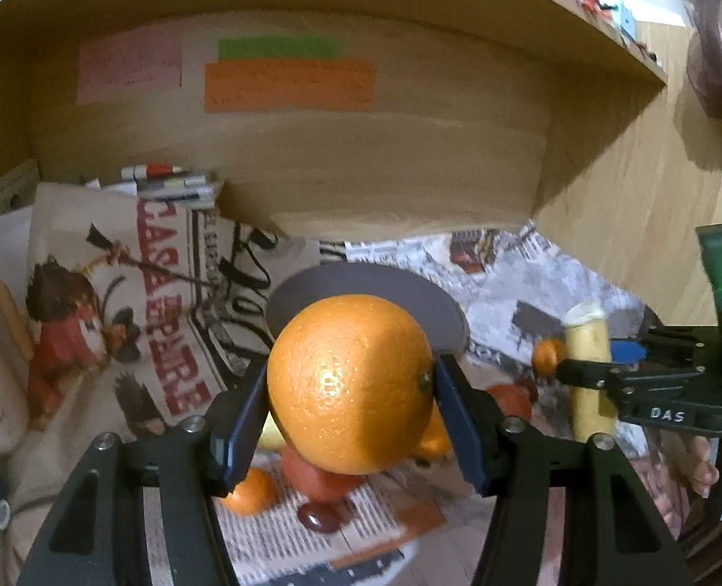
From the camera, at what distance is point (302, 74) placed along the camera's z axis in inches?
12.35

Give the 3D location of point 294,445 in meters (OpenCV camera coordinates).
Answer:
(-0.021, 0.050, 0.096)

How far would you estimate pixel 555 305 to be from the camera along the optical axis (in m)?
0.38

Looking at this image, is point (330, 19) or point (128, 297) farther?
point (330, 19)

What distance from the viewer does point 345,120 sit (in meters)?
0.36

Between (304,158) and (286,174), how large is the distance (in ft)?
0.10

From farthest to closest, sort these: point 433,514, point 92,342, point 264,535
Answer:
point 92,342, point 433,514, point 264,535

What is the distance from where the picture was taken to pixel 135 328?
0.26 meters

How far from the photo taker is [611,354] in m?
0.19

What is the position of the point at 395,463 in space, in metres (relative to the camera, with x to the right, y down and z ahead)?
(0.012, 0.058, 0.099)

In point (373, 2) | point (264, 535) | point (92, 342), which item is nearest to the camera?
point (264, 535)

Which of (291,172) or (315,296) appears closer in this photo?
(315,296)

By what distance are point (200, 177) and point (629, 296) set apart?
56.4cm

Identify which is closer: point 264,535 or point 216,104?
point 264,535

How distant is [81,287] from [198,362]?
13.7cm

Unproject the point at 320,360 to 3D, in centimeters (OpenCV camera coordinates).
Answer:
(-1.2, 2.0, 9.2)

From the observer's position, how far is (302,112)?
341 millimetres

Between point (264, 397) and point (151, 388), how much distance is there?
7.59 inches

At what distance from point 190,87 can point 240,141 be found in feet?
0.32

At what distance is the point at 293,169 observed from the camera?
378mm

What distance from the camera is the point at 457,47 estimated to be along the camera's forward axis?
13.07 inches

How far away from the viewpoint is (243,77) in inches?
11.62

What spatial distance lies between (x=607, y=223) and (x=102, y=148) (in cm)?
68.6
